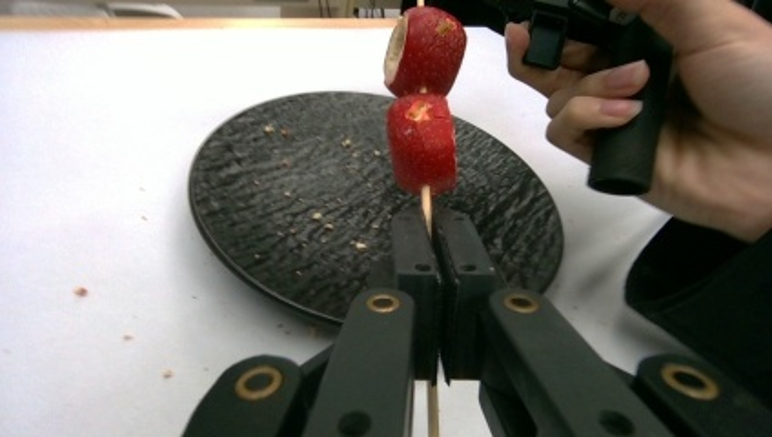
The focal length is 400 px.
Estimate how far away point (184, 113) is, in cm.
27.8
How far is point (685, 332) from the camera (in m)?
0.183
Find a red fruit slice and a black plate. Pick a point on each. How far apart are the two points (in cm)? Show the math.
Red fruit slice: pixel (419, 119), depth: about 10.3 cm
Black plate: pixel (295, 195), depth: about 21.9 cm
Difference in the image plane: about 6.0 cm
Depth difference = 21.9 - 10.3 = 11.6 cm
Straight-line distance = sqrt(difference in the image plane^2 + depth difference^2) = sqrt(6.0^2 + 11.6^2) = 13.1 cm
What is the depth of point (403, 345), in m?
0.061
